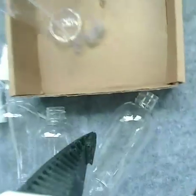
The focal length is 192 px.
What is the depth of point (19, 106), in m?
0.222
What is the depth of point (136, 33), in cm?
19.2
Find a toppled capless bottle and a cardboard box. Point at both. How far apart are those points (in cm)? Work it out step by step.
Toppled capless bottle: at (128, 123), depth ≈ 19.7 cm
Cardboard box: at (116, 59), depth ≈ 19.7 cm
Difference across the image ≈ 6.7 cm
Depth difference = 19.7 − 19.7 = 0.0 cm
Straight-line distance = √(difference across the image² + depth difference²) = √(6.7² + 0.0²) = 6.7 cm
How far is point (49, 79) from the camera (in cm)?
21.2
